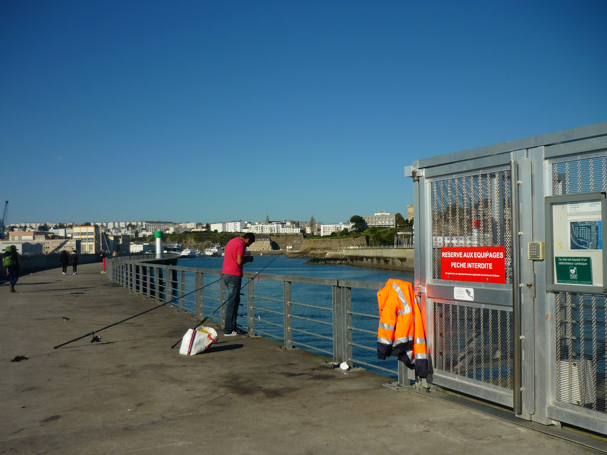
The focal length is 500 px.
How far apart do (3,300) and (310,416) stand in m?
13.9

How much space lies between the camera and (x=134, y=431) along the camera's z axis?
378cm

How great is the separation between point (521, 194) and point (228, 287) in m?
5.30

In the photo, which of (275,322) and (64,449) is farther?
(275,322)

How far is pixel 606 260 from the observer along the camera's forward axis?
3.30 meters

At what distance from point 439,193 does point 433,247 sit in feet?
1.69

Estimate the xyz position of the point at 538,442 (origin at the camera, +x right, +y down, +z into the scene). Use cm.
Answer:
(161, 147, 339)

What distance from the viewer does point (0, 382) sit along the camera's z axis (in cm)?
530

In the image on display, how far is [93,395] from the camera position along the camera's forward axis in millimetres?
4754

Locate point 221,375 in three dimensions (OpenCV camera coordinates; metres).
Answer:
(-0.90, 1.63, 5.47)

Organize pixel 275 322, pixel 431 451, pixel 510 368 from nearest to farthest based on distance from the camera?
pixel 431 451 < pixel 510 368 < pixel 275 322

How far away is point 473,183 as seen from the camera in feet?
14.1

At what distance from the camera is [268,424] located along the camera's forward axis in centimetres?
386

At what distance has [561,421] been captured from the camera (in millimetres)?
3607

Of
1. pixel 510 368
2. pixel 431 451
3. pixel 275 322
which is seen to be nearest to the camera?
pixel 431 451

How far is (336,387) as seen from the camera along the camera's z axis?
4.88m

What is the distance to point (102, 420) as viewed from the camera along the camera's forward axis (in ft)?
13.3

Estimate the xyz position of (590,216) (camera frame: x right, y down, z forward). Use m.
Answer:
(1.99, -0.08, 3.44)

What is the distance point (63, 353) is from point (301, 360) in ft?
10.9

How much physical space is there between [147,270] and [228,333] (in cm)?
806

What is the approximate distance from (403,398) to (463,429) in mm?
849

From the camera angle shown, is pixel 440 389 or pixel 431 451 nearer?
pixel 431 451

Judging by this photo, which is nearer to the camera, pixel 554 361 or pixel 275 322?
pixel 554 361
